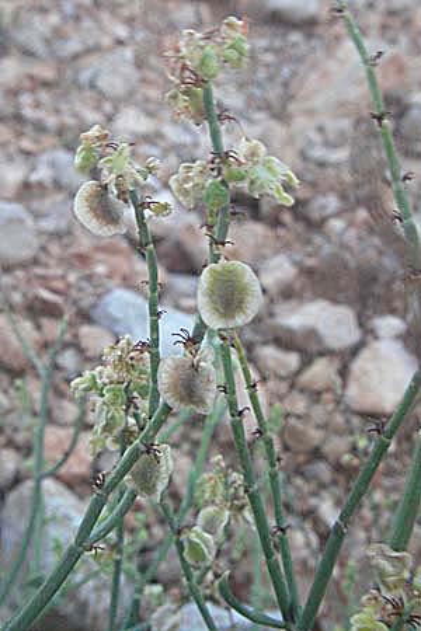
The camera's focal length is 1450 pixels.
the green stem at pixel (272,476) depth (from camera) = 12.4 inches
depth of the spot at pixel (324,209) = 30.0 inches
the cluster of flower buds at pixel (236,174) depth = 10.4 inches
the spot at pixel (324,209) to the white stone at pixel (316,326) straight line = 4.4 inches
distance from camera to the white stone at pixel (316,326) = 26.3 inches
the round winged fruit at pixel (229,295) depth value = 10.1 inches
